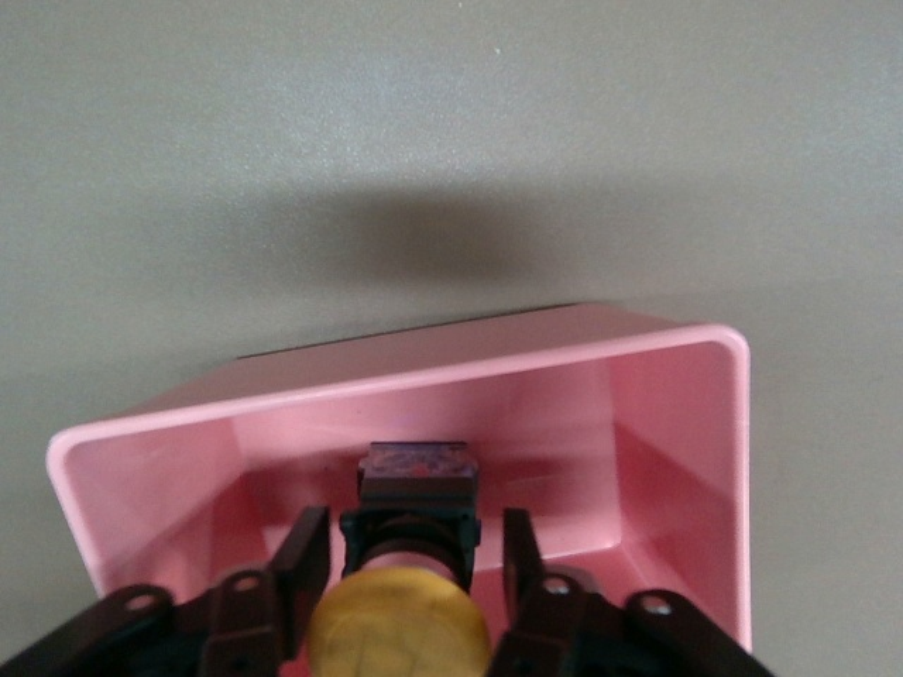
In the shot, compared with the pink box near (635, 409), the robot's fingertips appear lower.
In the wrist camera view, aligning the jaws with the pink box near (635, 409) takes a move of 6.9 centimeters right and 3.6 centimeters up.
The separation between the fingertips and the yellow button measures 5.9 centimeters.
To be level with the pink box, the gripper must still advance 1.4 centimeters.
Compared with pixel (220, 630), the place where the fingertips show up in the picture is higher.
